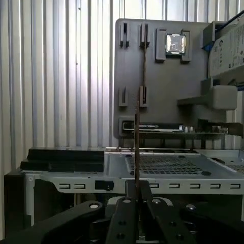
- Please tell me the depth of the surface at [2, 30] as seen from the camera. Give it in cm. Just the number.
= 35.3
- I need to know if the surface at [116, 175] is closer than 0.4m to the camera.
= Yes
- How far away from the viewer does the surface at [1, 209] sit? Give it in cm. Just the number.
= 36.7
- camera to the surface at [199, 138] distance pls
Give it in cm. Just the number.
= 38.0
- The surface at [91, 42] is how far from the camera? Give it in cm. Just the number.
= 36.2
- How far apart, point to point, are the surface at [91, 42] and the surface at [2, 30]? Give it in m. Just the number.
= 0.157
